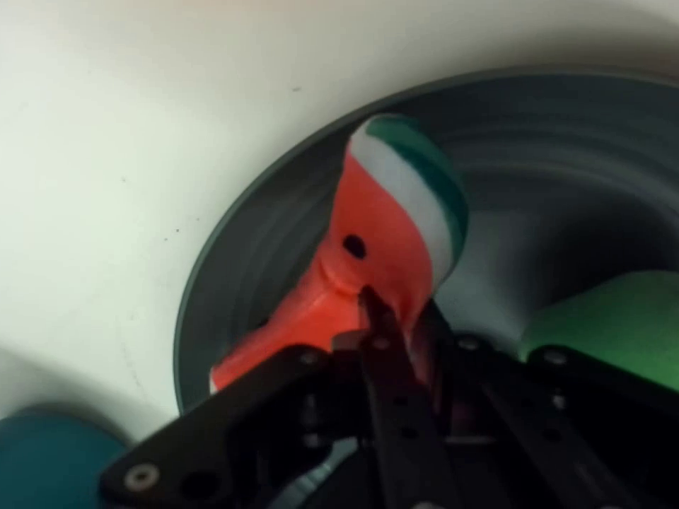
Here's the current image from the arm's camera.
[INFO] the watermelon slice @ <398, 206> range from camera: 0.136 metres.
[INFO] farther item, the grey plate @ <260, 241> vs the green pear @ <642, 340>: The grey plate.
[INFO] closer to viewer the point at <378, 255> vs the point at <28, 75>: The point at <378, 255>.
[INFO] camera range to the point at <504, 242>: 0.194 metres.
